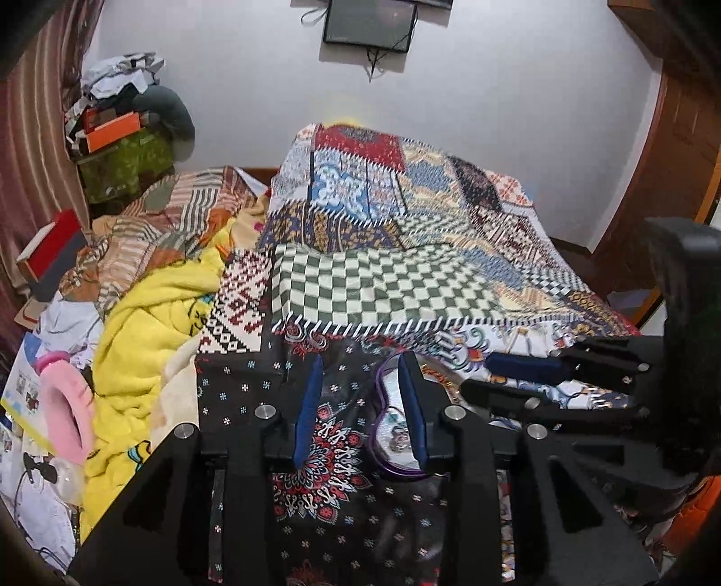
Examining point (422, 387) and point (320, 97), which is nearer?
point (422, 387)

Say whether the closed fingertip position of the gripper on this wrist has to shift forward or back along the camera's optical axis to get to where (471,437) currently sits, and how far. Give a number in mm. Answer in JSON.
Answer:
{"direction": "back", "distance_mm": 64}

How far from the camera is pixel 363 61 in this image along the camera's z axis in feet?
3.29

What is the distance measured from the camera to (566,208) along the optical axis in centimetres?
158.6

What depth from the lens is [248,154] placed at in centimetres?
132.8

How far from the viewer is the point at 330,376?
0.749ft

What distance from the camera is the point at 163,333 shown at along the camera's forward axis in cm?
27.6

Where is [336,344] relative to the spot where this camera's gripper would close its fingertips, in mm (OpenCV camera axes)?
(-23, 15, 123)

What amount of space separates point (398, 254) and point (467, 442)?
0.992 feet

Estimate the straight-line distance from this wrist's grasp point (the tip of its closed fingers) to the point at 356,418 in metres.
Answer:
0.10

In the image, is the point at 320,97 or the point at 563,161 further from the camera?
the point at 563,161

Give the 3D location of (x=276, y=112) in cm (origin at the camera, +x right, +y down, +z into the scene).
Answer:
(-44.6, -92.5, 117.6)

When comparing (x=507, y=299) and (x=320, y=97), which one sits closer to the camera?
(x=507, y=299)

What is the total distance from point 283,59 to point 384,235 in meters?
1.22

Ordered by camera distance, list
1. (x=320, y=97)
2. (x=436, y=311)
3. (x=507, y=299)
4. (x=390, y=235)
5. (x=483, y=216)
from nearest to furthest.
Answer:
(x=436, y=311), (x=507, y=299), (x=390, y=235), (x=483, y=216), (x=320, y=97)

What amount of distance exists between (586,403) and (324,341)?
0.32 meters

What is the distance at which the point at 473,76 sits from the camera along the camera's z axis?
3.385 feet

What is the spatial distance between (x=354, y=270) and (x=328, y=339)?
8.9cm

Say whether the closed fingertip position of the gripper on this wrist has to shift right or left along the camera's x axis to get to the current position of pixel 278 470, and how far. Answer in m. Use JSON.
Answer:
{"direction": "left", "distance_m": 0.024}

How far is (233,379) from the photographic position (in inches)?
8.35

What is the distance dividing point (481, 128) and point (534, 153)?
1.342 feet

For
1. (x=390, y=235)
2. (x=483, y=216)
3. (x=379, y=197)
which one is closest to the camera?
(x=390, y=235)

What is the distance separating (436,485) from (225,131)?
1667 mm

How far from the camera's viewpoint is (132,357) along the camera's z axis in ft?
0.80

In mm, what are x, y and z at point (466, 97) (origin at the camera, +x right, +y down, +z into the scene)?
(550, -1018, 1122)

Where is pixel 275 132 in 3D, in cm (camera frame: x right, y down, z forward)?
(-46.1, -84.6, 125.8)

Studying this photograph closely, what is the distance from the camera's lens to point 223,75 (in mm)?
969
